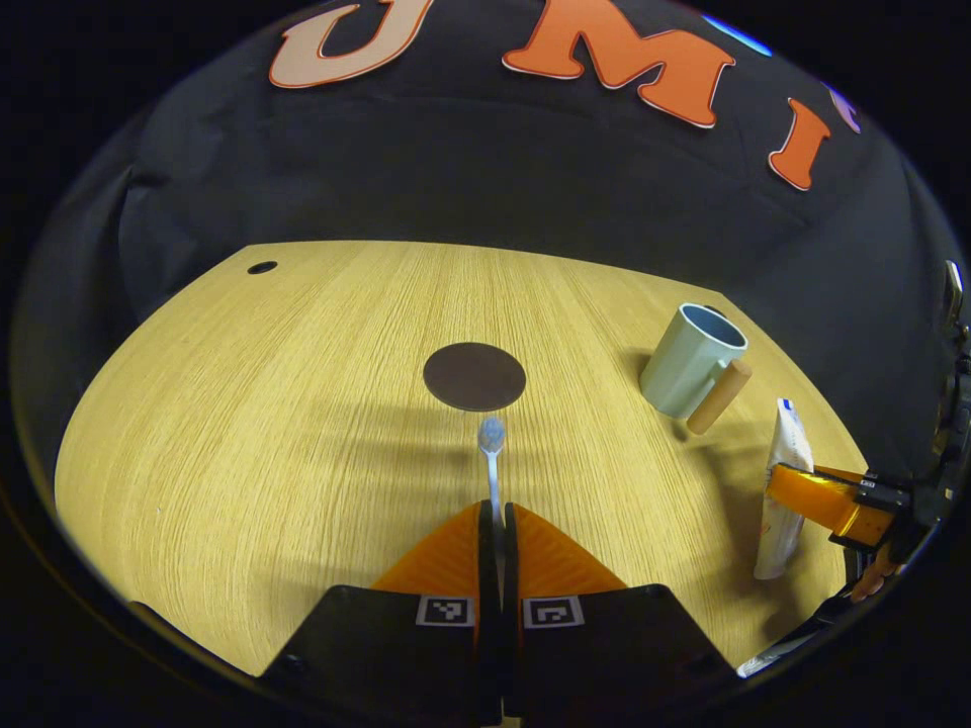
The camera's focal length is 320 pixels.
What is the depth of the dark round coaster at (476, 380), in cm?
28.5
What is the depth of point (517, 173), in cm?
42.1
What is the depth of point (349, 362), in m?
0.271
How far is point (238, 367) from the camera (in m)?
0.237
